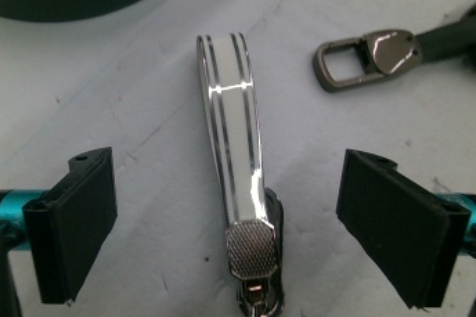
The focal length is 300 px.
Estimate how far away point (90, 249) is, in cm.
7.7
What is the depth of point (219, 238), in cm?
11.0
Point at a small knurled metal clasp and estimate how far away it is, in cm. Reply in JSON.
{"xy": [388, 50], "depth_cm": 12.3}
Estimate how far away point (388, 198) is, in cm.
7.2
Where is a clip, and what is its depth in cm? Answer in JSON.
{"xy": [253, 211], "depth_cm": 9.8}
